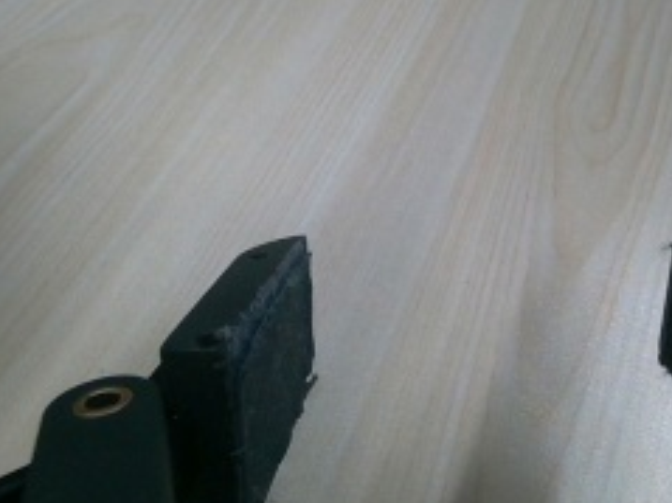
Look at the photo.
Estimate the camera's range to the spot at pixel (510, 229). 16.6 cm
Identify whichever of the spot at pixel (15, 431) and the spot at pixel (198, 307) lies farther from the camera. the spot at pixel (15, 431)
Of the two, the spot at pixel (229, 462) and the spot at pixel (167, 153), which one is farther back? the spot at pixel (167, 153)
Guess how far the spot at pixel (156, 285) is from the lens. 16.6 cm
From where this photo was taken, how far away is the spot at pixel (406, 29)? 21.2 cm
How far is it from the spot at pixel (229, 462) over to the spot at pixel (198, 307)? 2.0 cm
